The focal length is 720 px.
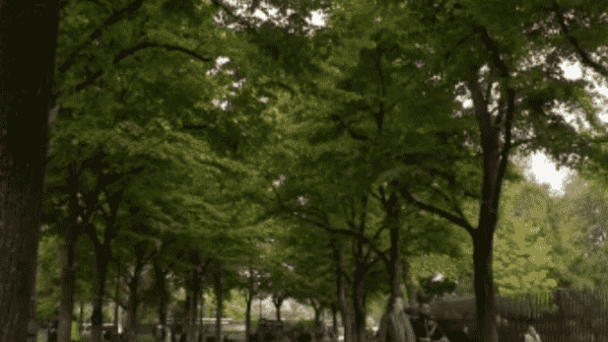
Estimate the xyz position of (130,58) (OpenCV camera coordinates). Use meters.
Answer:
(-3.21, -2.08, 13.18)

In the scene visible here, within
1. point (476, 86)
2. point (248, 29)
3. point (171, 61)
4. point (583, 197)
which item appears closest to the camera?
point (248, 29)

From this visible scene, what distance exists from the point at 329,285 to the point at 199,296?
10.9 metres

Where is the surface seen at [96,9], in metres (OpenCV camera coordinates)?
(-3.30, -2.57, 11.31)

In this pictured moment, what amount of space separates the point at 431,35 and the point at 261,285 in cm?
4019

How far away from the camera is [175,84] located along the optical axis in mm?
14991

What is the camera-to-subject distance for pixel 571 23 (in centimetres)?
1446

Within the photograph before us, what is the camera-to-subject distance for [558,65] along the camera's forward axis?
54.4 ft

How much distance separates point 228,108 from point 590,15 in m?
7.52

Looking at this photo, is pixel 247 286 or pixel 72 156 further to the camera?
pixel 247 286

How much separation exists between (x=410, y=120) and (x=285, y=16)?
24.5 feet

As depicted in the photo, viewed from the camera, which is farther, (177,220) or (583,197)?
(583,197)

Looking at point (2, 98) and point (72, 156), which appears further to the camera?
point (72, 156)

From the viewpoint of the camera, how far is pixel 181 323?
4901 centimetres

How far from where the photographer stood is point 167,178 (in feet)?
75.8

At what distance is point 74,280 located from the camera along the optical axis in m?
19.2

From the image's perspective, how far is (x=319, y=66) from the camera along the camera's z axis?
1207 cm

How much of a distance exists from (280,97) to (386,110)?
526cm

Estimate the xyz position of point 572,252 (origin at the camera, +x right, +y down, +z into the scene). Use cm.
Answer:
(1785, 546, 4845)

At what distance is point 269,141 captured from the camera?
51.5ft

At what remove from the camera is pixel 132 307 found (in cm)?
3407

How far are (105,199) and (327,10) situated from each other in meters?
16.5

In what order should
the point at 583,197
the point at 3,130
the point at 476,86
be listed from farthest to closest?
the point at 583,197 → the point at 476,86 → the point at 3,130
